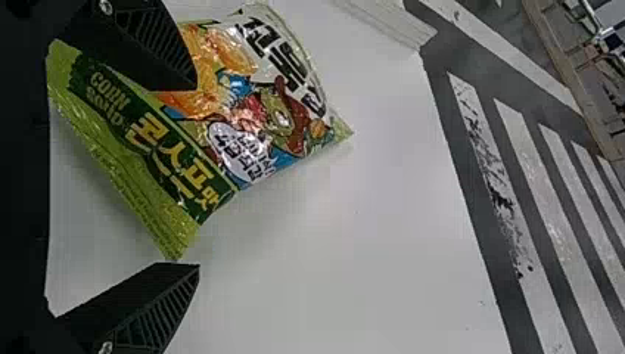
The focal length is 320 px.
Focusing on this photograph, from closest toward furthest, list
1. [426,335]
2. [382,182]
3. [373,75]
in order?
[426,335]
[382,182]
[373,75]

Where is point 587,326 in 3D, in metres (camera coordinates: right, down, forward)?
(1.875, 1.051, 2.210)

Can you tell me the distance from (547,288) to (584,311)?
0.482 meters

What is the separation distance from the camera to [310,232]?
0.291 m

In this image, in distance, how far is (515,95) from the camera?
11.315 ft

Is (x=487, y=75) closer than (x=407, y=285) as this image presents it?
No

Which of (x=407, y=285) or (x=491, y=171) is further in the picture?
(x=491, y=171)

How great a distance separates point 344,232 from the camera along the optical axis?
31.3 cm

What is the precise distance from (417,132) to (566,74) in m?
6.635

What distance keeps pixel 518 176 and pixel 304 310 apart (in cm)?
285.7

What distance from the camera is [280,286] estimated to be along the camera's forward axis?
0.253 meters

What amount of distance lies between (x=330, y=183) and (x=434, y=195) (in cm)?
17.2

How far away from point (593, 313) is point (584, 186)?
1.798m

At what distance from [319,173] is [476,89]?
9.838 feet

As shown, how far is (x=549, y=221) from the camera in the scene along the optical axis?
257.6cm

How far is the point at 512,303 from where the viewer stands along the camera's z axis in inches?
70.78

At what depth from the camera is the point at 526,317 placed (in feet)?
5.981

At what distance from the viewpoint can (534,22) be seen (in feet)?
19.180

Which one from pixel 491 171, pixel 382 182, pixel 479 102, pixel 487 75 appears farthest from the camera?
pixel 487 75

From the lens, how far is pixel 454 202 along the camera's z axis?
447mm

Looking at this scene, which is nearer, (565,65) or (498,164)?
(498,164)

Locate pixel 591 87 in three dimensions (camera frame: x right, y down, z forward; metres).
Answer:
(5.403, -1.732, 6.254)

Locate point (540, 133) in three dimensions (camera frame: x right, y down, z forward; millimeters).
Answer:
(2402, -455, 3425)
